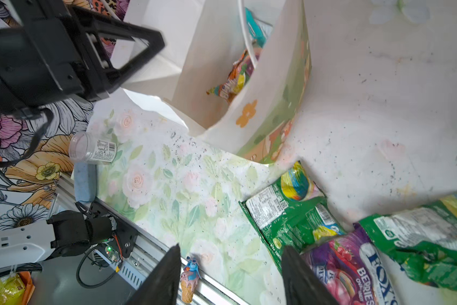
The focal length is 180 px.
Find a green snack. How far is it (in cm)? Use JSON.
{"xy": [289, 216], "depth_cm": 30.7}
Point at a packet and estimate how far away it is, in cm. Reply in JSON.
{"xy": [345, 262], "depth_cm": 27.5}
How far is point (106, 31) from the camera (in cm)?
17.0
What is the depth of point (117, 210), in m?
0.517
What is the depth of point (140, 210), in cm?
48.6
